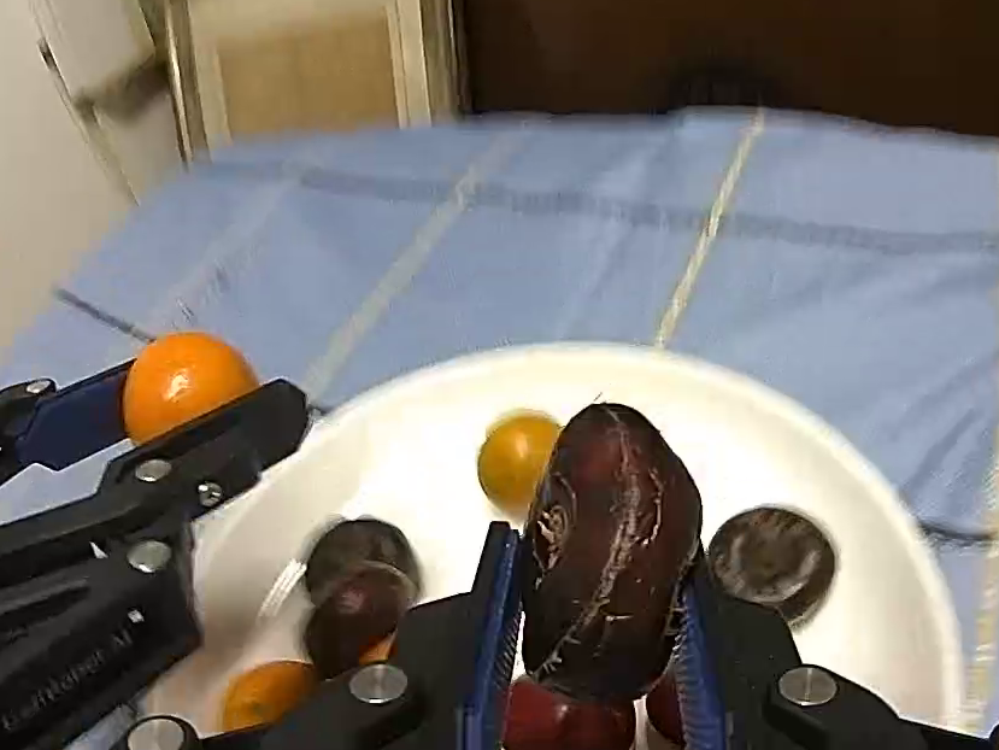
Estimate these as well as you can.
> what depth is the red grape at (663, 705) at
Approximately 18.6 cm.
